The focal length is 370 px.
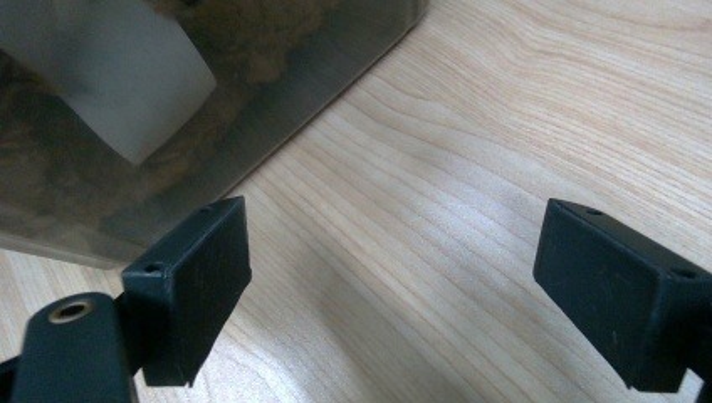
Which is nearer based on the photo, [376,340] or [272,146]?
[376,340]

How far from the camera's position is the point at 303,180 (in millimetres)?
151

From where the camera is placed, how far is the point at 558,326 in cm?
11.0

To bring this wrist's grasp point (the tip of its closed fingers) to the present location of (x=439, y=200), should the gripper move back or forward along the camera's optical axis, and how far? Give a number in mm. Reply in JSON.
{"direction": "forward", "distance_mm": 23}

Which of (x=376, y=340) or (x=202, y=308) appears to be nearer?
(x=202, y=308)

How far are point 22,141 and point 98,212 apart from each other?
33mm

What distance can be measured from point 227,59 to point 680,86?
0.541 feet

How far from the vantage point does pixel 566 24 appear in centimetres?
16.1

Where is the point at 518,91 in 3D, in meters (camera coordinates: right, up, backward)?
(0.067, 0.045, -0.150)

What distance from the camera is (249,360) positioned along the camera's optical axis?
0.400 feet

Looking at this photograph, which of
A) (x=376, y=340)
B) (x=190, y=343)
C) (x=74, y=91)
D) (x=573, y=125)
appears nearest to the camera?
(x=190, y=343)

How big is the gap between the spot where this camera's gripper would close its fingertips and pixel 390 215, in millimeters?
24

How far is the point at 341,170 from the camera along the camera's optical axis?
14.9cm

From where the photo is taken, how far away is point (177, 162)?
4.91 inches

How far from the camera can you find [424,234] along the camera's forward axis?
131 mm

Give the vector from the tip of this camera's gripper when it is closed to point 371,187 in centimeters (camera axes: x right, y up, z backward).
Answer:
(-0.2, 1.2, -3.1)

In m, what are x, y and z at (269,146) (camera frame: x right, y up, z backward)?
(-0.036, 0.023, -0.153)

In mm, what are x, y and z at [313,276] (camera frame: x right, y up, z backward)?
(-15, -27, -131)

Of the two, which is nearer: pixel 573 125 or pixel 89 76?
pixel 89 76

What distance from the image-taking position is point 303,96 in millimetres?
150

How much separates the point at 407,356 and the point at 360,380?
0.054ft

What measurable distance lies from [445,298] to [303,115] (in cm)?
9.4

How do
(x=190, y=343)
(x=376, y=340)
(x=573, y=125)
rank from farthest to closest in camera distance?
(x=573, y=125) → (x=376, y=340) → (x=190, y=343)

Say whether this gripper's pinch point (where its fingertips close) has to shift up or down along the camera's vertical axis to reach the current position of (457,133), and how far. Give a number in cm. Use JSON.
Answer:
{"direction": "up", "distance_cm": 3.4}

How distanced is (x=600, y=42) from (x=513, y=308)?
0.121 m

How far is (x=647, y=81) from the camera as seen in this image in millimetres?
141

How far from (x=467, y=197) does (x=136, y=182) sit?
0.372 ft
